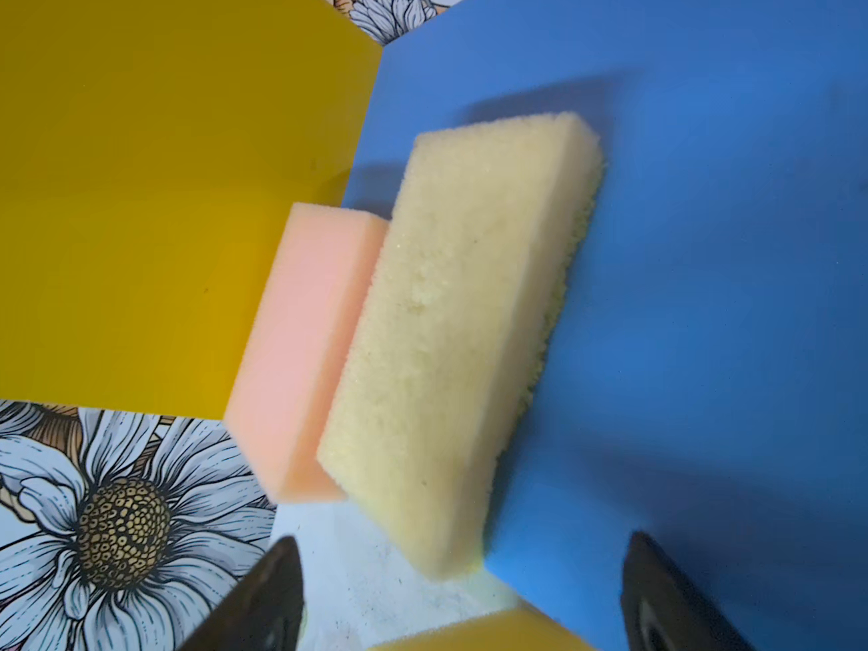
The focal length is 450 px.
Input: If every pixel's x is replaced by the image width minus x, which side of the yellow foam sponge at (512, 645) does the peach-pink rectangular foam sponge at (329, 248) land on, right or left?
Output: right
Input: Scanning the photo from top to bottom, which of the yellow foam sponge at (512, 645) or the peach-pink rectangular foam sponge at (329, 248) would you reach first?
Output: the peach-pink rectangular foam sponge
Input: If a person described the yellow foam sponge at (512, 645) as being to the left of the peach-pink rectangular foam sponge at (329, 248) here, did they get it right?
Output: no
